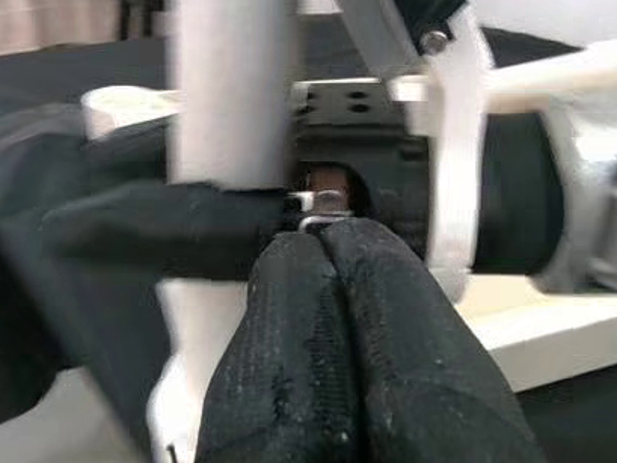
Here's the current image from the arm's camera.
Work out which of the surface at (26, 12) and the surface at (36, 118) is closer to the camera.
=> The surface at (36, 118)
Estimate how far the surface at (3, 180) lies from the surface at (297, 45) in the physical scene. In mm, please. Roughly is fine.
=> 315 mm
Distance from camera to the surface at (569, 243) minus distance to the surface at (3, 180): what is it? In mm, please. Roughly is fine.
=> -240 mm
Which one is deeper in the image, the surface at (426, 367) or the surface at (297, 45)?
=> The surface at (297, 45)
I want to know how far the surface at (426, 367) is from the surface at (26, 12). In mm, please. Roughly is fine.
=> 1188 mm
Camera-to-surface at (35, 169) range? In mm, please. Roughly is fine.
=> 405 mm
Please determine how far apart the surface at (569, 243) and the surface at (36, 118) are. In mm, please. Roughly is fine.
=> 418 mm
